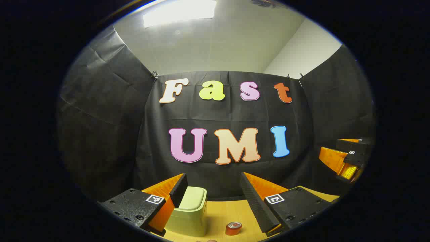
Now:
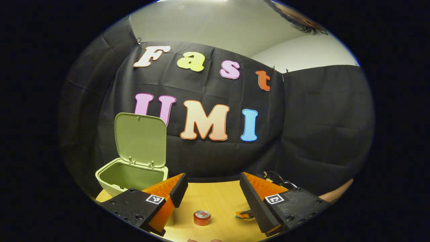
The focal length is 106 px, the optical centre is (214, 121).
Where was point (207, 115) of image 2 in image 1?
[237, 141]
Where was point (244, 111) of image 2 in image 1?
[272, 129]
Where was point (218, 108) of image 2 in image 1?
[247, 131]
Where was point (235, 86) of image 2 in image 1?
[258, 106]
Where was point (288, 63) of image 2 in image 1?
[299, 67]
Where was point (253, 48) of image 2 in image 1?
[263, 60]
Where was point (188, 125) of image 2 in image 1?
[221, 152]
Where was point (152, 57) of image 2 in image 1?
[174, 92]
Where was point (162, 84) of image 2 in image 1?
[191, 118]
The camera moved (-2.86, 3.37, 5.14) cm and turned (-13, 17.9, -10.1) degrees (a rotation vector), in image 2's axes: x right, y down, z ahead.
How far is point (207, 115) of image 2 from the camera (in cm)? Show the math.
In image 1: (237, 141)
Lens distortion: small
With the camera's turn undone = (237, 141) rotated by (13, -17.9, 10.1) degrees = (202, 117)
Disparity in x = 202 - 207 = -5 px, too small to triangulate
Depth ~ 71.5 cm
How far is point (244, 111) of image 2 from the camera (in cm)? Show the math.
In image 1: (272, 129)
Lens distortion: too large to triangulate
Depth ~ 78.0 cm
